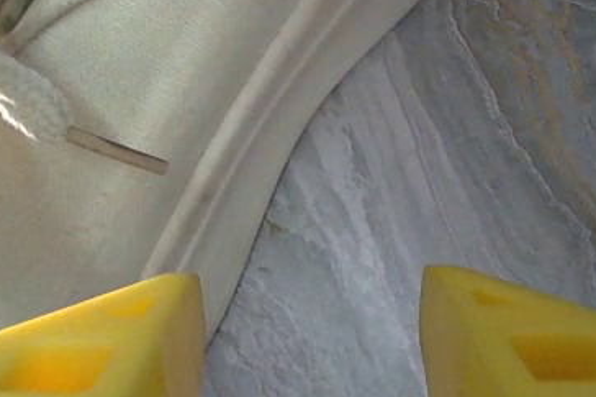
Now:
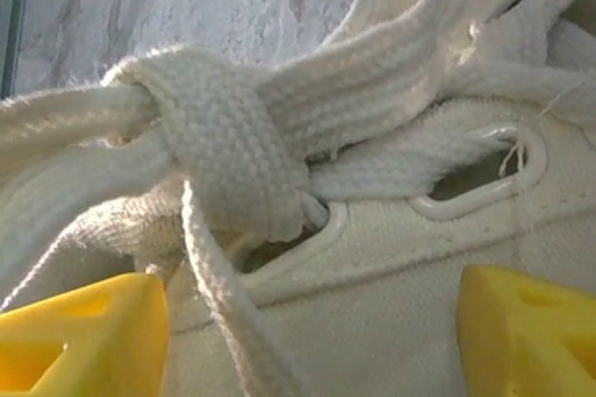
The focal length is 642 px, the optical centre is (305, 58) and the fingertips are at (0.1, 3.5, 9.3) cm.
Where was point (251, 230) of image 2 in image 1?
out of view
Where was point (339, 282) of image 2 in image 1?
out of view
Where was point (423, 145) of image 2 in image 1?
out of view
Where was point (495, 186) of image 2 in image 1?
out of view
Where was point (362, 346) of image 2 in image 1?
[129, 45]
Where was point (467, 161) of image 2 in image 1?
out of view
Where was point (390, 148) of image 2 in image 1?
out of view
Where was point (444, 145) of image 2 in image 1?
out of view
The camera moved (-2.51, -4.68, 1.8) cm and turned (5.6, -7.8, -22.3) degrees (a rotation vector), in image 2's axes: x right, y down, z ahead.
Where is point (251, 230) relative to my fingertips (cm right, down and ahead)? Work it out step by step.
Match in image 1: out of view, so can't triangulate
Depth by eye ≈ 10.0 cm
Right of the camera = (x − centre x) × depth ÷ focal length = (251 − 305) × 10.0 ÷ 642 = -0.8 cm
Down from the camera = (y − centre y) × depth ÷ focal length = (230 − 58) × 10.0 ÷ 642 = 2.7 cm
From the fingertips = (right, down, depth) − fingertips = (-0.8, 2.7, 10.0) − (0.1, 3.5, 9.3) = (-0.9, -0.8, 0.7) cm
Between the fingers? maybe
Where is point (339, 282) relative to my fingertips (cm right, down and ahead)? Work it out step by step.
Match in image 1: out of view, so can't triangulate
Depth by eye ≈ 10.2 cm
Right of the camera = (x − centre x) × depth ÷ focal length = (339 − 305) × 10.2 ÷ 642 = 0.5 cm
Down from the camera = (y − centre y) × depth ÷ focal length = (282 − 58) × 10.2 ÷ 642 = 3.6 cm
From the fingertips = (right, down, depth) − fingertips = (0.5, 3.6, 10.2) − (0.1, 3.5, 9.3) = (0.4, 0.1, 0.9) cm
Between the fingers? maybe
